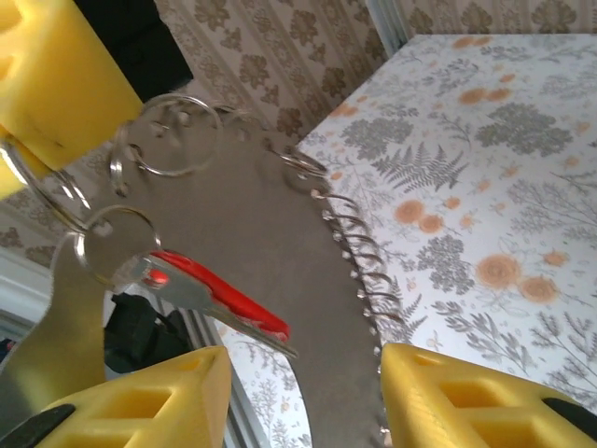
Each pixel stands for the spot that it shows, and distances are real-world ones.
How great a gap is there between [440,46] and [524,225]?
0.485 m

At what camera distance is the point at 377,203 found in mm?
546

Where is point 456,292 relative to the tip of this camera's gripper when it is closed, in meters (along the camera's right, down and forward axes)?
(0.168, 0.039, 0.302)

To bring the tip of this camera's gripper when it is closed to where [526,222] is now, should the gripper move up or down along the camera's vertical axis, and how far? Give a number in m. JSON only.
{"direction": "up", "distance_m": 0.037}

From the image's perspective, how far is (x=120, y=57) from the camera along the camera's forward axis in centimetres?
13.6

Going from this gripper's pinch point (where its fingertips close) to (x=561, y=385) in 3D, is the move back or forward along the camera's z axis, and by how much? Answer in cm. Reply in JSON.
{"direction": "forward", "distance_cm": 20.5}

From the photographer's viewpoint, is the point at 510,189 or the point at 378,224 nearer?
the point at 510,189

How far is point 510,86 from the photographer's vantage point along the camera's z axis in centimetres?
54.9

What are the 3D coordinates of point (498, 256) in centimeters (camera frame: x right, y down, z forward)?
(21.6, 3.5, 39.5)

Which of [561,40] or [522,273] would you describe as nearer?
[522,273]

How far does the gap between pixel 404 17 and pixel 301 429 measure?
0.838m

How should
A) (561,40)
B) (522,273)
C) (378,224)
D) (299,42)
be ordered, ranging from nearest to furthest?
1. (522,273)
2. (378,224)
3. (561,40)
4. (299,42)

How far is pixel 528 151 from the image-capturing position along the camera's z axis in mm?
458

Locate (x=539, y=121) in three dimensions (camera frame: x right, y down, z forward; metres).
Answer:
(0.316, -0.135, 0.478)

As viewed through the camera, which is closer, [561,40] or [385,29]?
[561,40]

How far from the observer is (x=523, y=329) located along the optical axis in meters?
0.339

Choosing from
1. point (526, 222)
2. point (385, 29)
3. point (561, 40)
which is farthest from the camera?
point (385, 29)

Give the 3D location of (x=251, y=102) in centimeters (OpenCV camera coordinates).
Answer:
(-10.7, -26.0, 77.9)

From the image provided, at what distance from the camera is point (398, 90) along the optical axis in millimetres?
707

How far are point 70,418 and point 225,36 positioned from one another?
30.02 inches

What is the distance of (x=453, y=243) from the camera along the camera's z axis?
0.435 meters

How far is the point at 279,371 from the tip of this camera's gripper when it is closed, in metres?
0.391

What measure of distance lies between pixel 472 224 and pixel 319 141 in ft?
1.280

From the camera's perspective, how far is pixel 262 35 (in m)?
0.735

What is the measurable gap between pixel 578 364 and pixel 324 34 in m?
0.747

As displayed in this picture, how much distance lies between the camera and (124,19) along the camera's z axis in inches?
5.22

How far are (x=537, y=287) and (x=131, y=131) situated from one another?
38.9 cm
